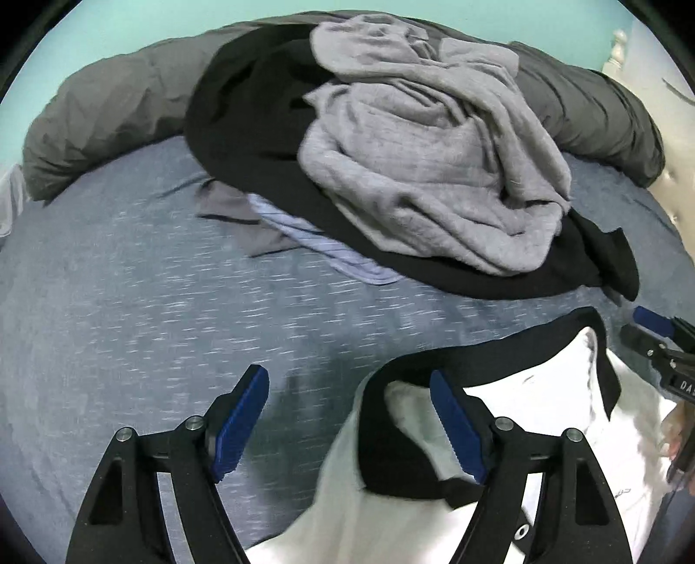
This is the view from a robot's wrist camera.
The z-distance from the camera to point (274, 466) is 5.3 inches.
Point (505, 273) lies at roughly 7.6 inches from the camera.
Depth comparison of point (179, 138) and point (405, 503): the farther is point (179, 138).
